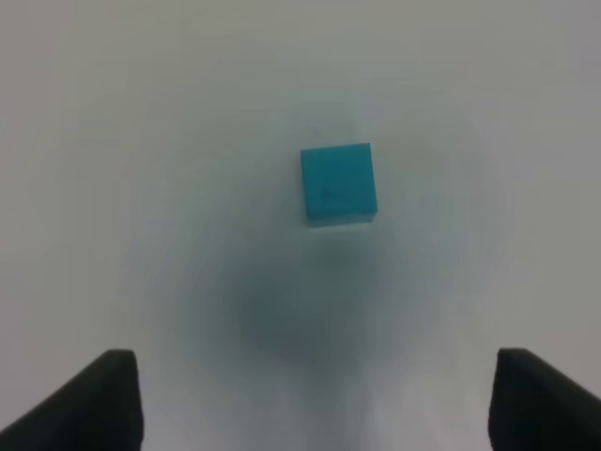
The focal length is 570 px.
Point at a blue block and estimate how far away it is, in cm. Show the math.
Pixel: (339, 183)
Edges: (335, 147), (343, 223)
Apparent size = √((343 - 335)² + (223 - 147)²) = 76 px
Physical size ≈ 4.4 cm
Depth = focal length · physical size / apparent size = 570 · 4.4 / 76 = 33.0 cm
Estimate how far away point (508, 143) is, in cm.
35.2
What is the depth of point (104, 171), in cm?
35.4
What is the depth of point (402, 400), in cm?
33.2
